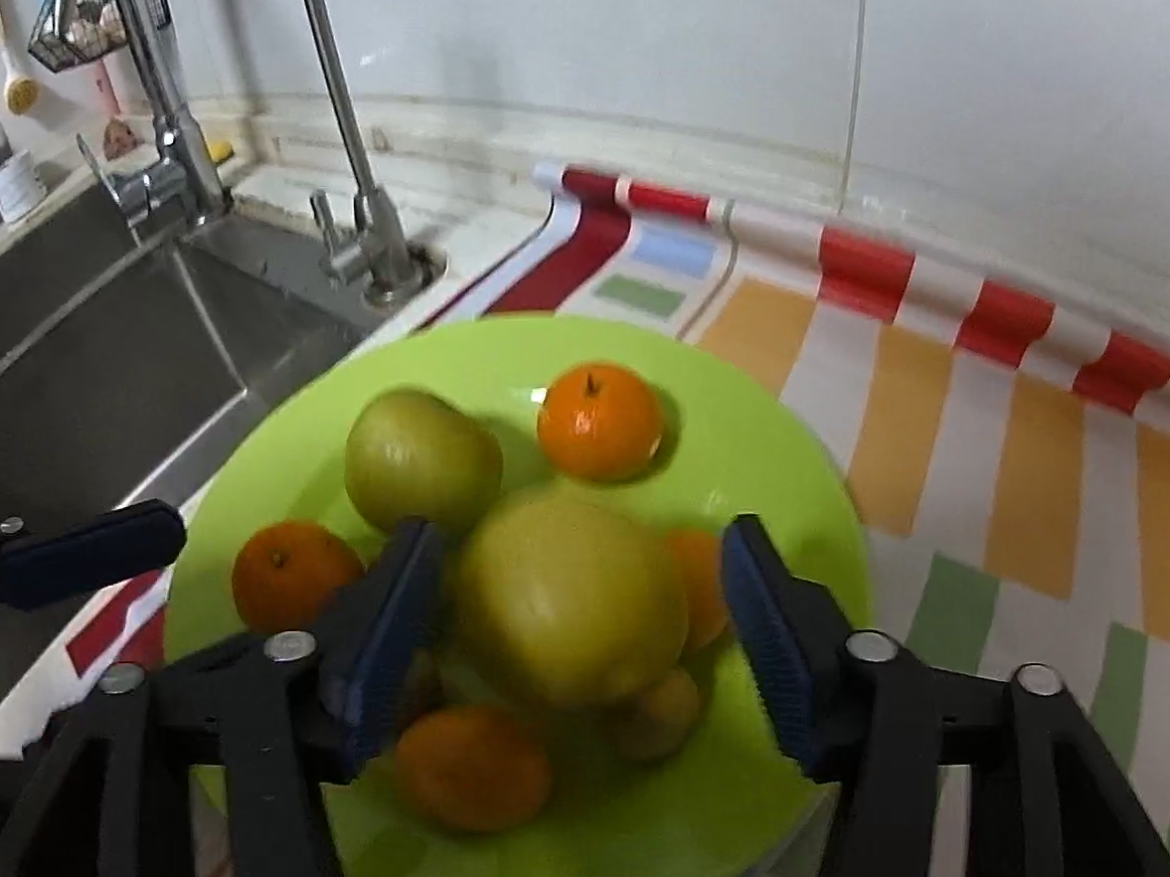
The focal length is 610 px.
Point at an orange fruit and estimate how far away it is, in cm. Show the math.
Pixel: (600, 421)
Edge pixels: (537, 422), (663, 422)
Apparent size = 663 − 537 = 126 px
Actual size ≈ 4.0 cm
Depth = focal length × actual size ÷ apparent size = 610 × 4.0 ÷ 126 = 19.4 cm
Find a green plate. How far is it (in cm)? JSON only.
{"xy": [628, 846], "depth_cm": 11.1}
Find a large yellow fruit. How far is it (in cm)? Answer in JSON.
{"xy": [568, 596], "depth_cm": 11.0}
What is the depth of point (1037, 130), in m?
0.182
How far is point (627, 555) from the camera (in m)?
0.117
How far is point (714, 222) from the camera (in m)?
0.276
